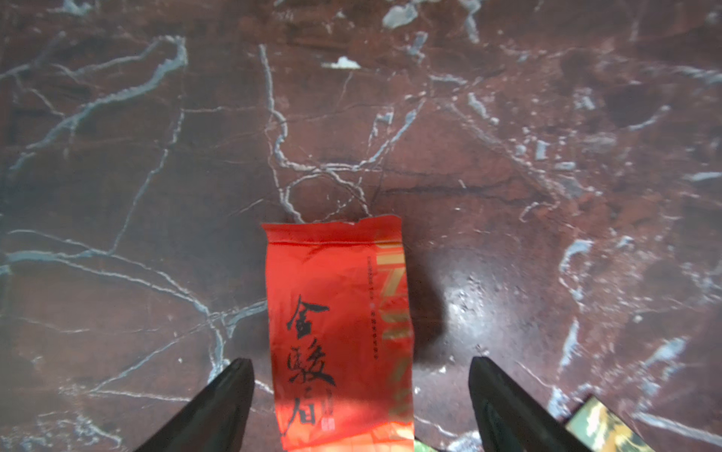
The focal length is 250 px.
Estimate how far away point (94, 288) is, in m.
0.116
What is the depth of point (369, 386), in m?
0.099
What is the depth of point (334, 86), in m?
0.101
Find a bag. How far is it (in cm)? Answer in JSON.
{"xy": [342, 332], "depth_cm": 9.7}
